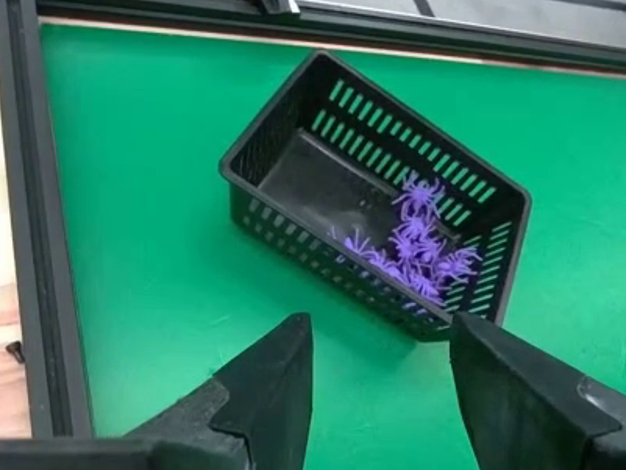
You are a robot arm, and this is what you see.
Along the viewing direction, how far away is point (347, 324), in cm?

It's about 26.7 centimeters away.

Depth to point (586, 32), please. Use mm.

Its depth is about 2525 millimeters.

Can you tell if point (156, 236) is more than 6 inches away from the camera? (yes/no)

Yes.

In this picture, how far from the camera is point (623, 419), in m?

Roughly 0.059 meters from the viewpoint.

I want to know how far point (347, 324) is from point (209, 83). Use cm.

roughly 16.4 centimeters

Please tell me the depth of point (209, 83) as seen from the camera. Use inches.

Looks like 12.1 inches.

